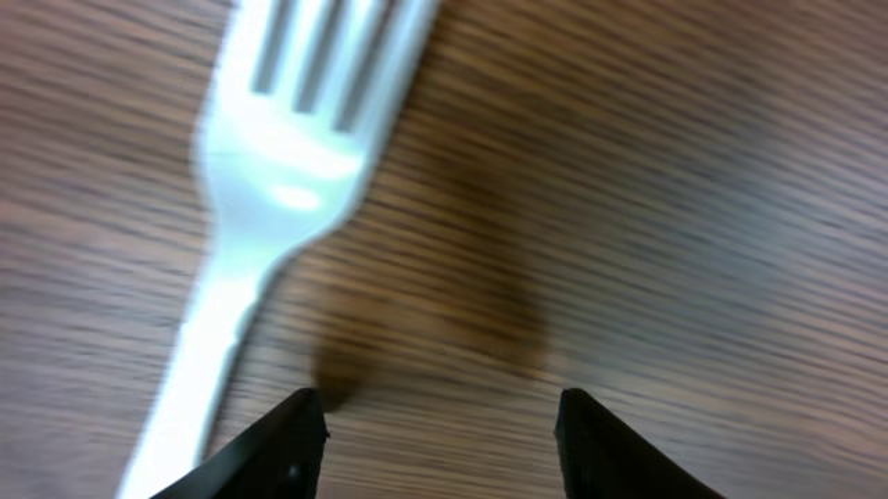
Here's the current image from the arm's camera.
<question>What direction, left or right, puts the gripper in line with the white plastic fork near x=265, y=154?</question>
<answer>left</answer>
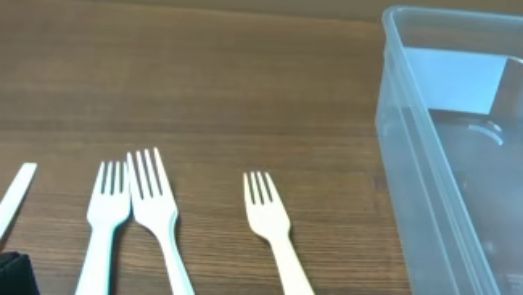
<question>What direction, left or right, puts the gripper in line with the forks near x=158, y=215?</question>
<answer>left</answer>
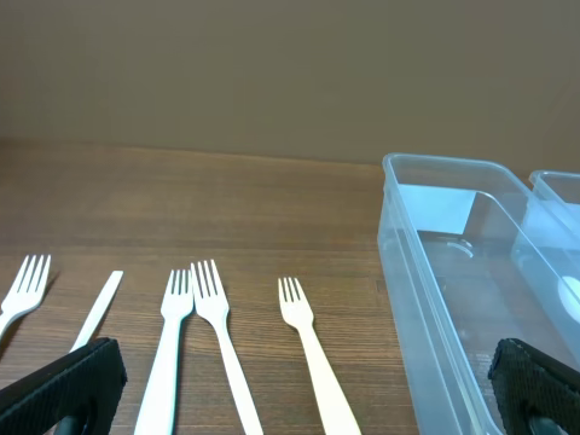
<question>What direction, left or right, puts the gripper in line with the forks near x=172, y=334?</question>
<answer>left</answer>
